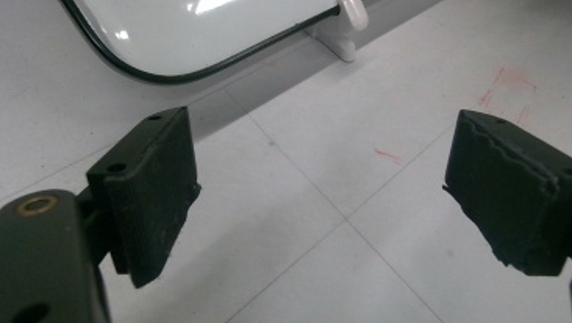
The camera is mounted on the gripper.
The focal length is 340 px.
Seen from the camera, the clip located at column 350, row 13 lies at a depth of 17.2 centimeters.
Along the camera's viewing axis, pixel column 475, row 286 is 13.8 centimeters out.
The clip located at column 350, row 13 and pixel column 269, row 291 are 13.9 centimeters apart.
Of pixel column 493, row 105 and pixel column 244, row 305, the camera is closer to pixel column 244, row 305.
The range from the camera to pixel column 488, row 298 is 13.6 centimeters.
